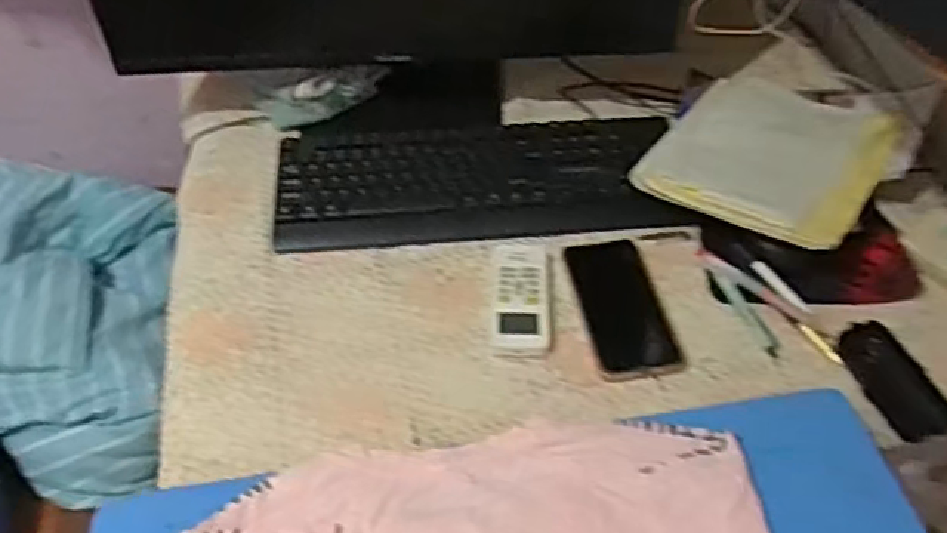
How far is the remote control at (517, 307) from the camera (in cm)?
80.3
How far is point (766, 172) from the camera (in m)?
0.854
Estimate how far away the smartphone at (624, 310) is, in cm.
78.5
